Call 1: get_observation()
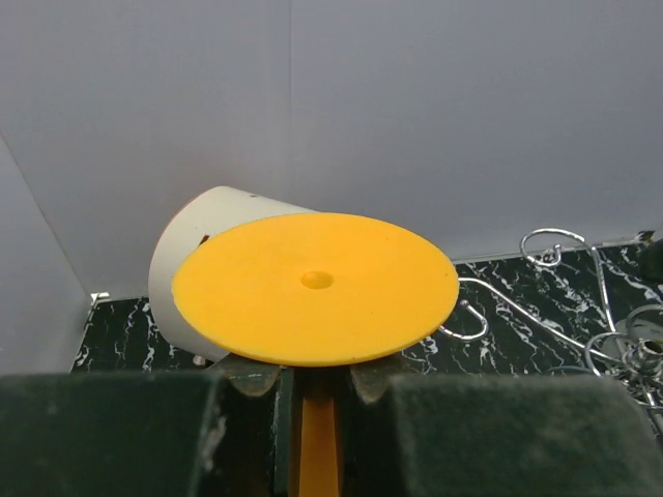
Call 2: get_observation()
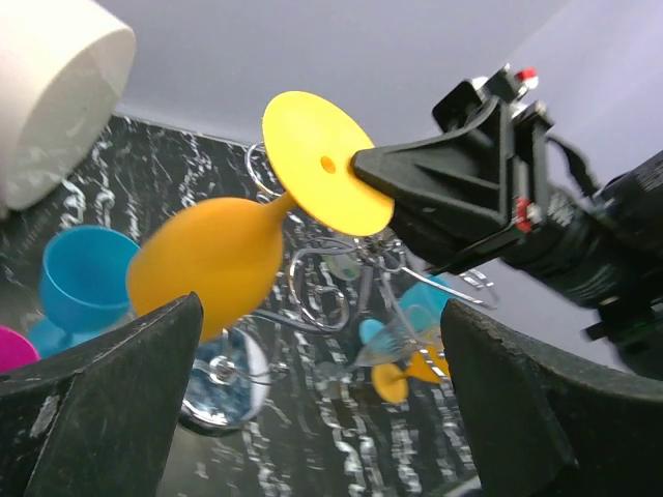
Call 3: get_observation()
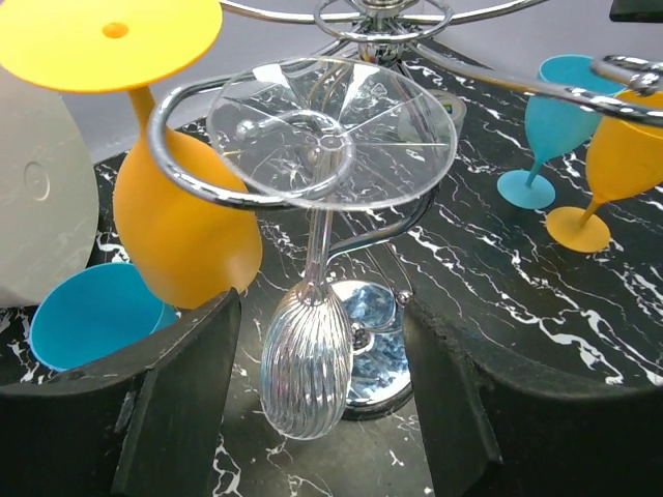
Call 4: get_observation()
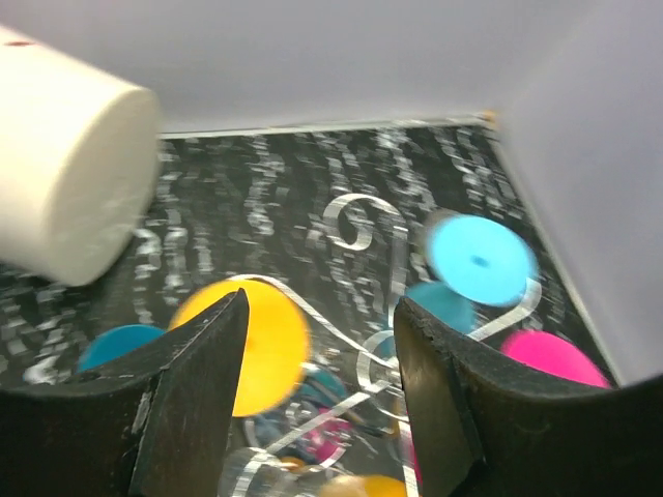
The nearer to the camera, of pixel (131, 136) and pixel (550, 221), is pixel (131, 136).
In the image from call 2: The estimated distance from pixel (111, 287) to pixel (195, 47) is 45 centimetres.
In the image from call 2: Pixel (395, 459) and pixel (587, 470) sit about 64 centimetres from each other.
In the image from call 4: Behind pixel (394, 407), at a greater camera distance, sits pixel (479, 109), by 33 centimetres.
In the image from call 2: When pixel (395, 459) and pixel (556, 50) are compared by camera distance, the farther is pixel (556, 50).
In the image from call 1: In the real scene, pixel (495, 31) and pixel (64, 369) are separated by 83 centimetres, point to point.
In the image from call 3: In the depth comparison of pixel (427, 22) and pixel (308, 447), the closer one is pixel (427, 22).
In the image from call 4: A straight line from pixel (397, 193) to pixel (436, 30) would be 28 centimetres long.
